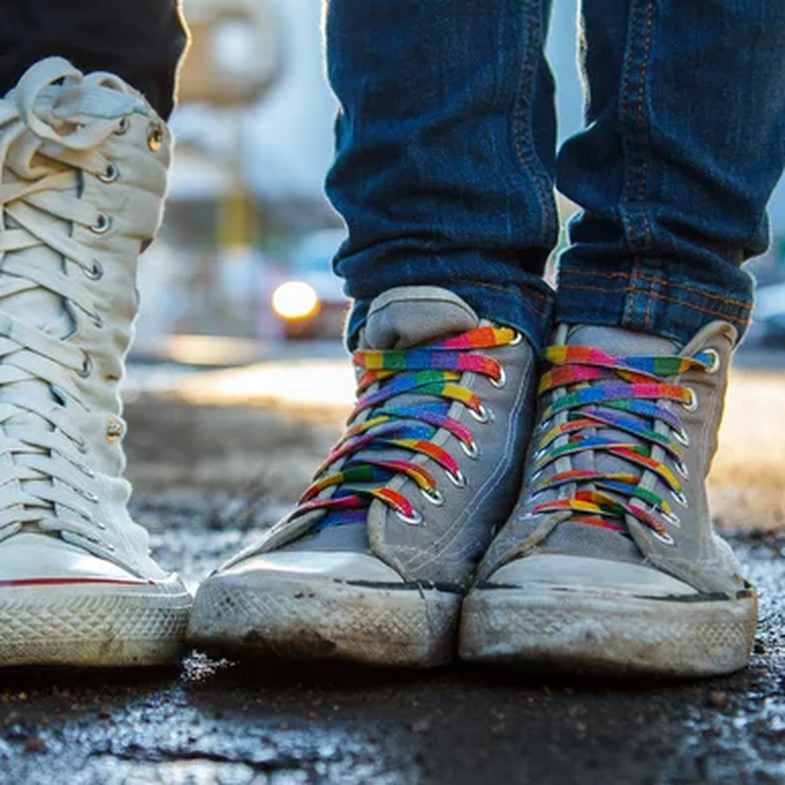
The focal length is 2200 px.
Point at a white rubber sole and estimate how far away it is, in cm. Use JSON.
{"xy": [607, 631], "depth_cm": 81.3}
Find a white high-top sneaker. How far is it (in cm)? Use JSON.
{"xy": [49, 376], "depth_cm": 92.0}
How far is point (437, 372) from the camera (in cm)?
90.4
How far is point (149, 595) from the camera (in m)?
0.86
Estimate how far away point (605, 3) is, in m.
0.91
